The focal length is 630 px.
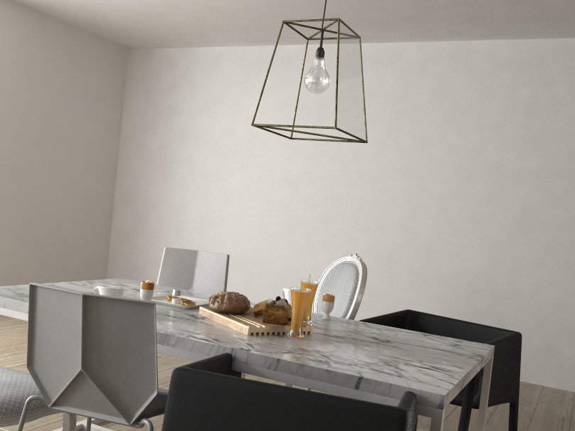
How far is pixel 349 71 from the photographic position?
6.92ft

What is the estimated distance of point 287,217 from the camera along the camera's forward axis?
520 centimetres

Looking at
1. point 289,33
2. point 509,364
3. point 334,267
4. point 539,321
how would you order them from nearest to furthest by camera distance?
point 509,364 → point 334,267 → point 539,321 → point 289,33

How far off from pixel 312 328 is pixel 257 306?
0.71 ft

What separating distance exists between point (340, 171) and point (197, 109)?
1.49 m

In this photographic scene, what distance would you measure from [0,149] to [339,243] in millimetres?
2713

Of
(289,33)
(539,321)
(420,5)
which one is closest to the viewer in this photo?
(420,5)

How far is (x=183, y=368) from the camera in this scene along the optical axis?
1.51 meters

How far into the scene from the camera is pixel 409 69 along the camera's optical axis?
481cm

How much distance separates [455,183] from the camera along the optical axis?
15.2 feet

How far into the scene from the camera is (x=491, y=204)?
14.8 feet

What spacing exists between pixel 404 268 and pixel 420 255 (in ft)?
0.52

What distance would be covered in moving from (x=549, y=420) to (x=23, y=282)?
13.2 feet

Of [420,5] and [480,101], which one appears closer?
[420,5]

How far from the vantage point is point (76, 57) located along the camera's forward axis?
5.43 metres

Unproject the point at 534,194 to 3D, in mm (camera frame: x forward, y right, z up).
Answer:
(4381, 1705, 144)

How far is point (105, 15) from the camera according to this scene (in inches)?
195

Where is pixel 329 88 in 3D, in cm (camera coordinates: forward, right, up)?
(509, 34, 102)

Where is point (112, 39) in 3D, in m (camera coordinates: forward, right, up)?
(5.70, -1.57, 1.58)

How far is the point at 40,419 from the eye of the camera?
266 cm

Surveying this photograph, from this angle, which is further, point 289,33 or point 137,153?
point 137,153

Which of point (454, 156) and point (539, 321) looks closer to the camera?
point (539, 321)

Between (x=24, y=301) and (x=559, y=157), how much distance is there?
3560 millimetres
